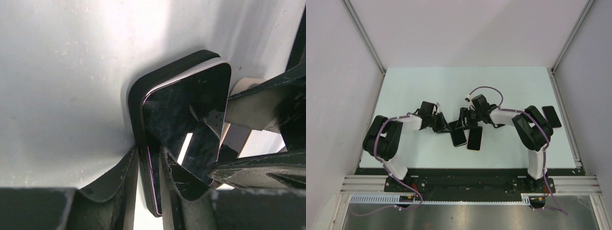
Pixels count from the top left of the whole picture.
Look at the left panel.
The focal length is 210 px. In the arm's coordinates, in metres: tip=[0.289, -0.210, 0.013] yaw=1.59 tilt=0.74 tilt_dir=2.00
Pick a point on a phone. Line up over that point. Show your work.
Phone: pixel (186, 118)
Going straight down, the gripper lands at: (147, 151)
Gap right in the picture ≈ 0.027 m
Gap up in the picture ≈ 0.019 m
Picture right, in the arm's axes = (cos(yaw), sin(yaw)) = (cos(1.59), sin(1.59)) = (-0.019, 1.000)
Picture up, in the arm's axes = (-sin(yaw), cos(yaw)) = (-1.000, -0.019)
Move = gap right × picture right + gap up × picture up = 0.027 × (-0.019, 1.000) + 0.019 × (-1.000, -0.019) = (-0.020, 0.027) m
New position = tip + move = (0.289, -0.210) + (-0.020, 0.027) = (0.269, -0.183) m
Distance to move = √((-0.020)² + 0.027²) = 0.034 m
Lined up already (within 0.02 m)? 0.034 ≥ 0.02, so no
